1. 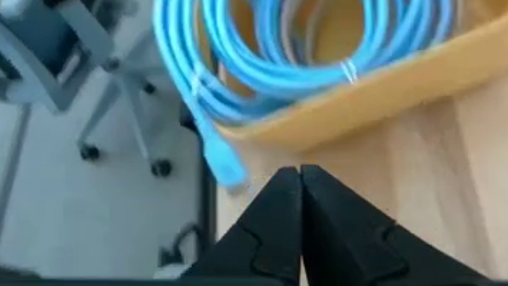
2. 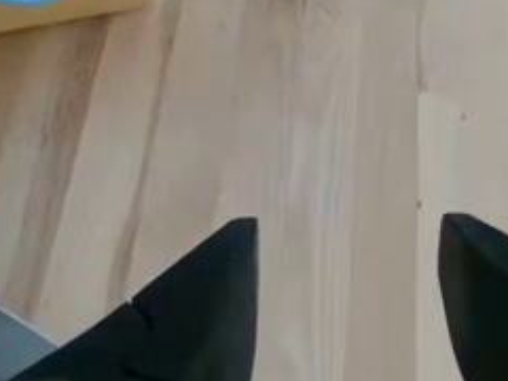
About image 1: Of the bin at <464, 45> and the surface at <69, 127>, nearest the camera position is the bin at <464, 45>.
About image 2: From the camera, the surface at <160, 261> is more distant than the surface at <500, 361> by 34.7 cm.
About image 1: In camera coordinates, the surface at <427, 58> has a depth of 24.4 cm.
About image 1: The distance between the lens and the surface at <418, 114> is 30.5 cm.
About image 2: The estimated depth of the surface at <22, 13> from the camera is 44.5 cm.
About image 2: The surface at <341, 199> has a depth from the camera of 46.9 cm.
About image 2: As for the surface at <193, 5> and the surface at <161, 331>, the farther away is the surface at <193, 5>.
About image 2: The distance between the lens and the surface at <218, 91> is 48.0 cm.
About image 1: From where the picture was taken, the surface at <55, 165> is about 181.1 cm away.
